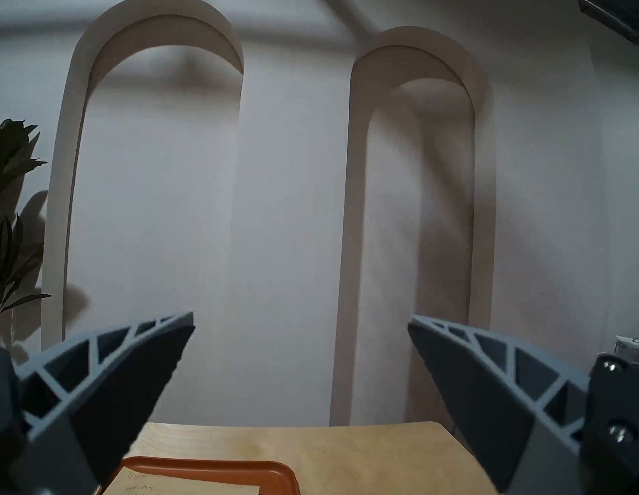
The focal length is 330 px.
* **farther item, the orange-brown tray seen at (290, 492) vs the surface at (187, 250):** The surface at (187, 250).
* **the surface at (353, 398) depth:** 5.6 feet.
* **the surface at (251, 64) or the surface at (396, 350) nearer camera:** The surface at (251, 64).
